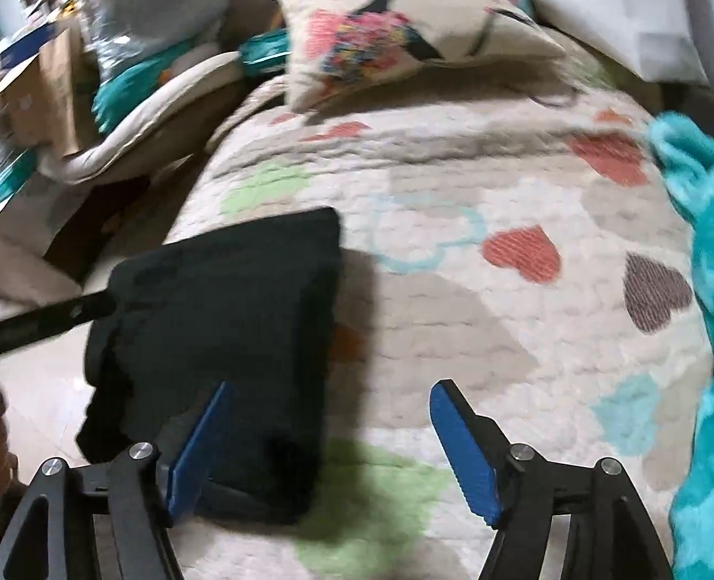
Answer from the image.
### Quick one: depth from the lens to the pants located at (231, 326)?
Around 16.8 cm

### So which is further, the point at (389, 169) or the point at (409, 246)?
The point at (389, 169)

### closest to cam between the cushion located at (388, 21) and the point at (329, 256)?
The point at (329, 256)

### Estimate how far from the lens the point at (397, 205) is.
Around 28.9 cm

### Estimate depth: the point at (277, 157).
Around 36.1 cm

